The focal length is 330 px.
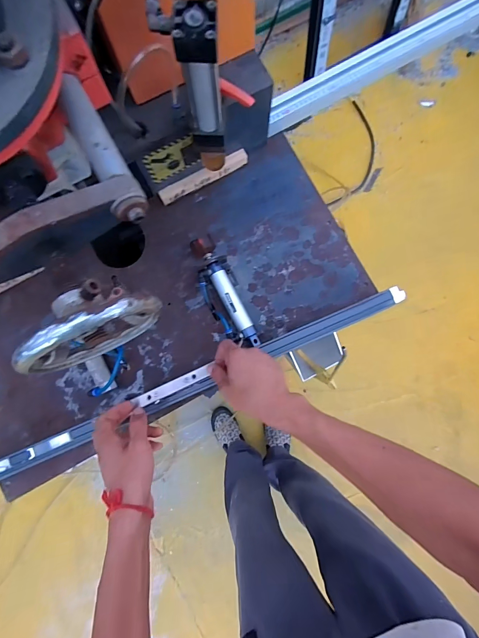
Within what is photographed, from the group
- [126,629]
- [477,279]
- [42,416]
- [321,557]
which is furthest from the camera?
[477,279]

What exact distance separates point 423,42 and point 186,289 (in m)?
0.663

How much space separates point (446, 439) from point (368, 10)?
2.091m

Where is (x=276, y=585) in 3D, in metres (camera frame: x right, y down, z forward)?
(0.070, 0.502, 0.611)

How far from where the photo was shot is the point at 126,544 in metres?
0.367

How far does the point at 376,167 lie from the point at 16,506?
2113 mm

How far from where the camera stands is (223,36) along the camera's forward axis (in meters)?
0.506

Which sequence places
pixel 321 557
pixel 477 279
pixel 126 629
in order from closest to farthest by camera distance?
pixel 126 629
pixel 321 557
pixel 477 279

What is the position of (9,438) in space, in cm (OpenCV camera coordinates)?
(-41.0, 21.4, 59.8)

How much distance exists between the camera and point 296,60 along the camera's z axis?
60.50 inches

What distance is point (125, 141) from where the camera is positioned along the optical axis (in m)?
0.517

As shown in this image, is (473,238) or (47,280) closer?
(47,280)

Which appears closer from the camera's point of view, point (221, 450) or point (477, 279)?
point (221, 450)

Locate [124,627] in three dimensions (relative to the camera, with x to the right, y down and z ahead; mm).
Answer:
(-116, 311, 329)

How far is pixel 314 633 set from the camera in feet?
1.600

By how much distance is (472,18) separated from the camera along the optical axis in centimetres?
64.6

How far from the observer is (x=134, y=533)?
1.229ft

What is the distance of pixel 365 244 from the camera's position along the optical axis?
1.536 metres

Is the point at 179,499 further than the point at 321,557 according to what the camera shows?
Yes

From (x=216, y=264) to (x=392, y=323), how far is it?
3.667 ft

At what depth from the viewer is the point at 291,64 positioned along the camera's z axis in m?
1.549

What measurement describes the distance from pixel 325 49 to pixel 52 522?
2.242m

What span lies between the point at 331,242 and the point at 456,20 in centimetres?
49.2
